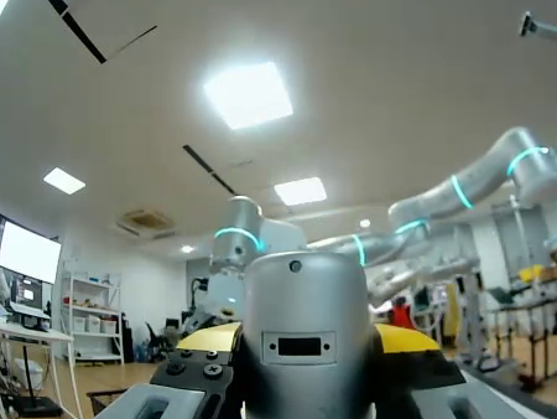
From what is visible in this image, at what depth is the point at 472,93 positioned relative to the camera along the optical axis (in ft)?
5.952

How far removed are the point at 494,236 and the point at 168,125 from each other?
5580mm

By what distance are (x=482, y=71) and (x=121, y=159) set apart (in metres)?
3.778

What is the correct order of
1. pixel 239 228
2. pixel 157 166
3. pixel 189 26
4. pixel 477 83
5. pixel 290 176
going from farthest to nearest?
pixel 290 176 → pixel 157 166 → pixel 477 83 → pixel 189 26 → pixel 239 228

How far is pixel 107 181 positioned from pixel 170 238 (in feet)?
7.042

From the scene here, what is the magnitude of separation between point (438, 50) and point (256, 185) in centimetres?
260.3

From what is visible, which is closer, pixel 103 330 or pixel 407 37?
pixel 407 37

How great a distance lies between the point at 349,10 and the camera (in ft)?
4.317

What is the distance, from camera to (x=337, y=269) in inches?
3.30

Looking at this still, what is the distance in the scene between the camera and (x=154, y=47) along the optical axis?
147.2 centimetres

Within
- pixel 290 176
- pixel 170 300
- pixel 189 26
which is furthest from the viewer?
pixel 170 300

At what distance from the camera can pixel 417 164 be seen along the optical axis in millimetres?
2985

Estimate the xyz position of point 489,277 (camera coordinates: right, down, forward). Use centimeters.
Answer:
(392.1, 128.6, 364.3)

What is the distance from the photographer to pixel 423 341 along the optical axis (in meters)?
0.074

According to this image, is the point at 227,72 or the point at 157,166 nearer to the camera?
the point at 227,72

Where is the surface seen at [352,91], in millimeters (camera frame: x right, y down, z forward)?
(598, -1010, 2004)

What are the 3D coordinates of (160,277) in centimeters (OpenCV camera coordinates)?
(-267.7, 147.2, 532.6)

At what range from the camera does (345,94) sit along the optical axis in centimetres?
204.1

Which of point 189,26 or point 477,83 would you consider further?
point 477,83

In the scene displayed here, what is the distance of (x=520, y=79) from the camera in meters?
1.476

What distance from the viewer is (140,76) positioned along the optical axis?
1.682 metres

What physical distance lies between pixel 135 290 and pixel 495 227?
7349mm

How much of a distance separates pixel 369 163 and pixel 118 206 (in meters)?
3.716
